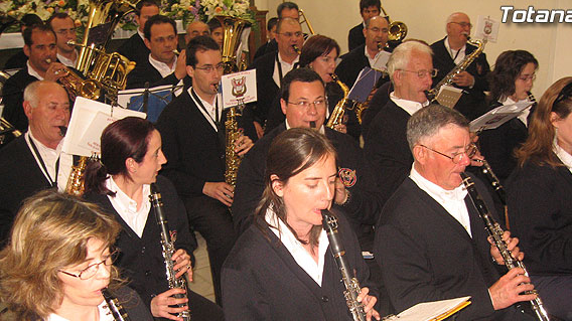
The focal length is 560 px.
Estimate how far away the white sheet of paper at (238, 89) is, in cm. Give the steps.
Opposite edges: (239, 71), (239, 105)
Real size ≈ 26.3 cm
Size in the image = 105 - 71 = 34 px
Distance = focal length * real size / size in the image = 560 * 26.3 / 34 = 433.2 cm
